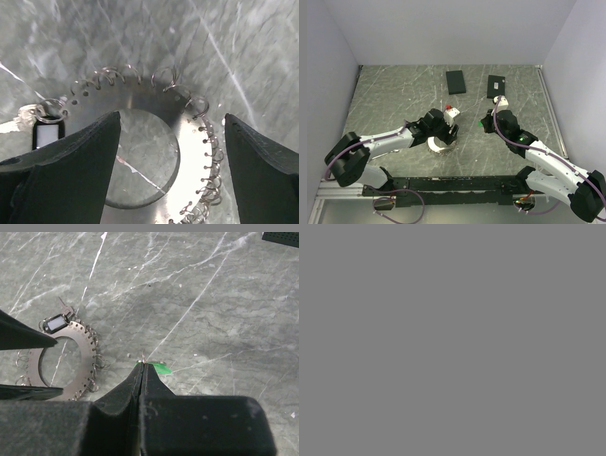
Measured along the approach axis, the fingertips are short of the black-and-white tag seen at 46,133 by 0.7 inches.
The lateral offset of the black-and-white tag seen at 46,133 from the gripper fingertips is 4.2 inches to the left.
